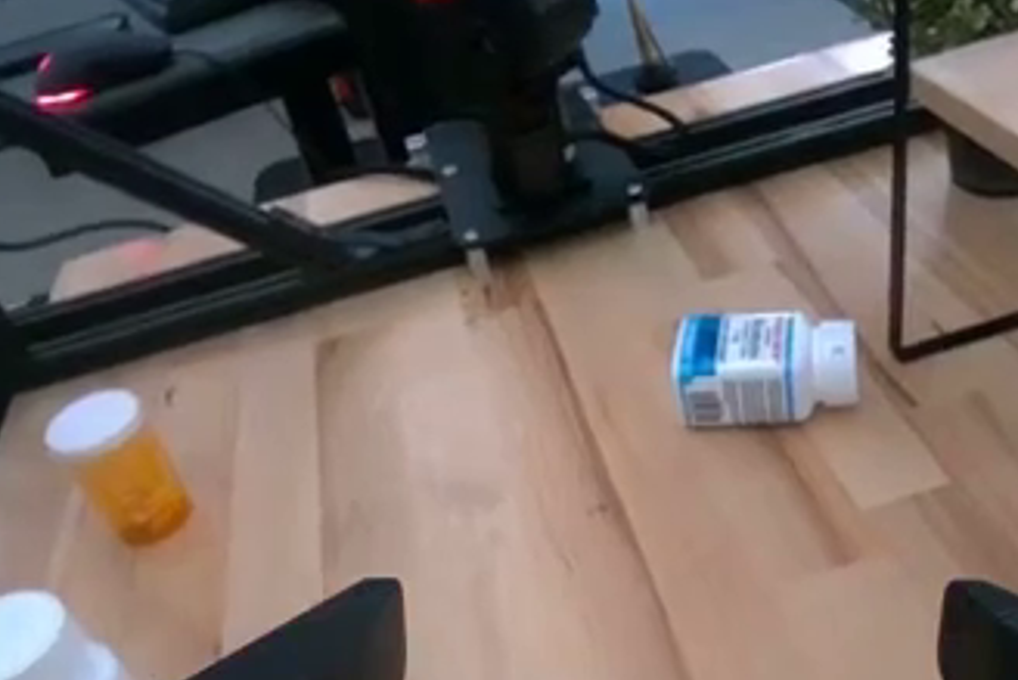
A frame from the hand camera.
[request] Any idea how wide the white bottle at pixel (765, 364) is (cm)? Roughly is fine. Digits only.
[reply] 5
[request] Camera distance of the white bottle at pixel (765, 364) (cm)? Roughly is fine. Digits only.
[reply] 46
[request] What is the real-world size of the white bottle at pixel (765, 364) at its longest (cm)? Roughly is fine. Digits only.
[reply] 8
